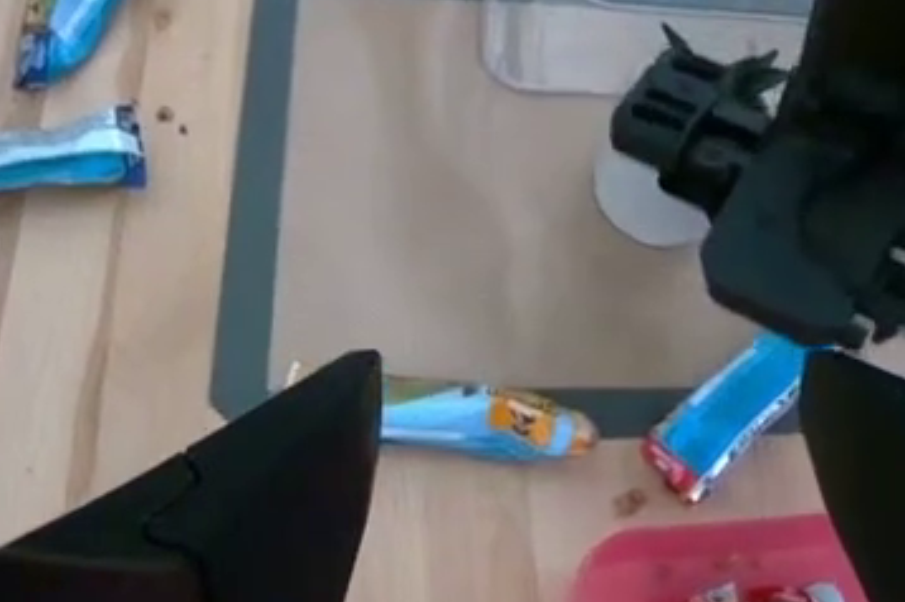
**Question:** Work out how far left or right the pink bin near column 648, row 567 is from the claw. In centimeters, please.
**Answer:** Right by 4.9 cm

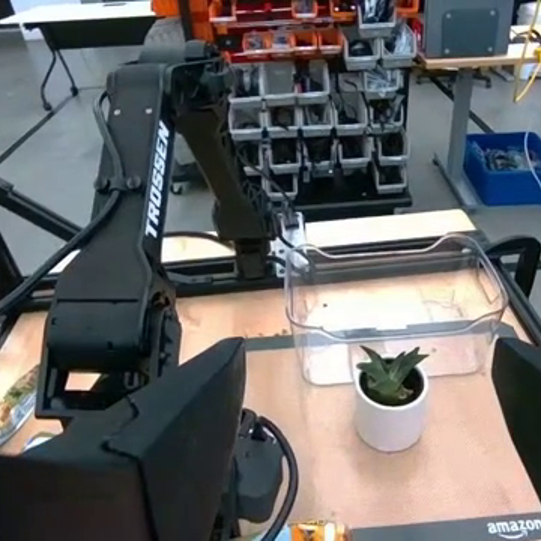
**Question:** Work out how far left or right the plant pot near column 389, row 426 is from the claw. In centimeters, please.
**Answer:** Right by 5.6 cm

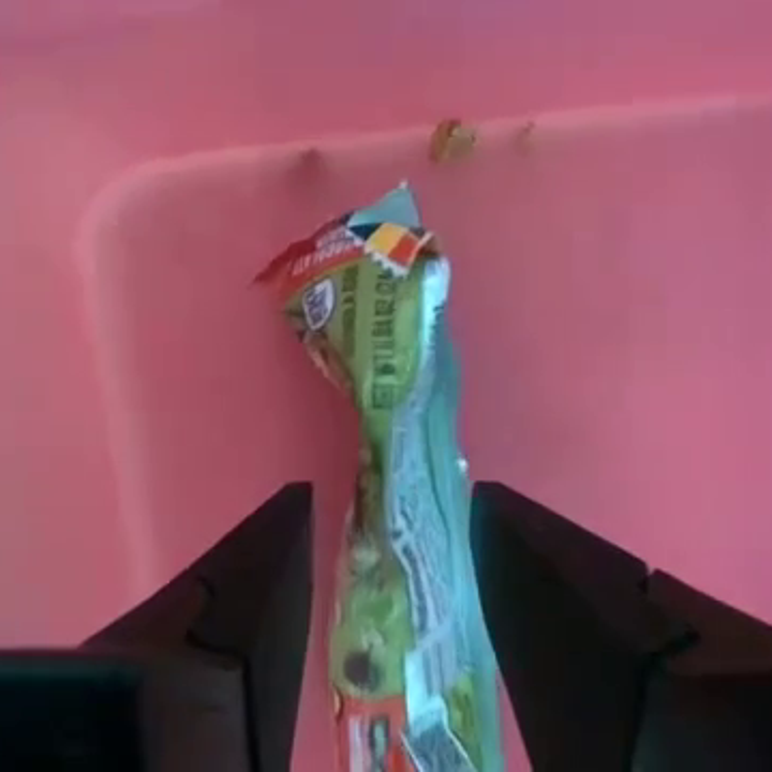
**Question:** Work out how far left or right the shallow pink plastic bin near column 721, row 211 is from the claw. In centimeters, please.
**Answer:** Right by 7.0 cm

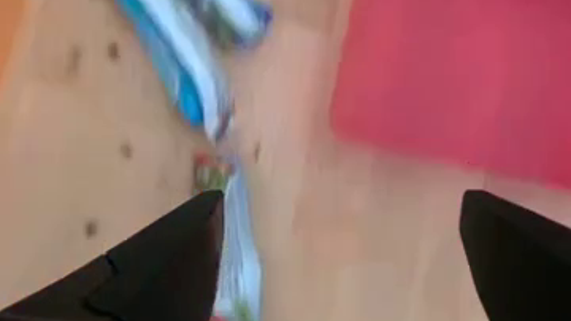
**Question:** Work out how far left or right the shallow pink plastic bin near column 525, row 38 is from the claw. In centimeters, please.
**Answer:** Right by 17.3 cm

